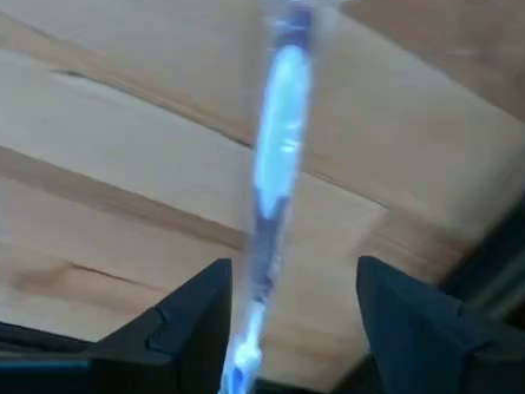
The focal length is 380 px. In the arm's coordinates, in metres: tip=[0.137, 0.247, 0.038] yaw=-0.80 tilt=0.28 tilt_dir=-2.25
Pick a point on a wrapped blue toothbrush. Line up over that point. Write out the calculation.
Wrapped blue toothbrush: at (275, 170)
Where the gripper would land: (290, 193)
Gap right in the image ≈ -0.006 m
Gap up in the image ≈ 0.010 m
Image right, in the arm's axes = (cos(yaw), sin(yaw)) = (cos(-0.80), sin(-0.80)) = (0.697, -0.717)
Image up, in the arm's axes = (-sin(yaw), cos(yaw)) = (0.717, 0.697)
Move = gap right * image right + gap up * image up = -0.006 * (0.697, -0.717) + 0.010 * (0.717, 0.697) = (0.003, 0.011) m
Target = tip + move = (0.137, 0.247) + (0.003, 0.011) = (0.140, 0.258) m
Distance to move = sqrt(0.003^2 + 0.011^2) = 0.011 m
Lined up already (within 0.02 m)? 0.011 < 0.02, so yes
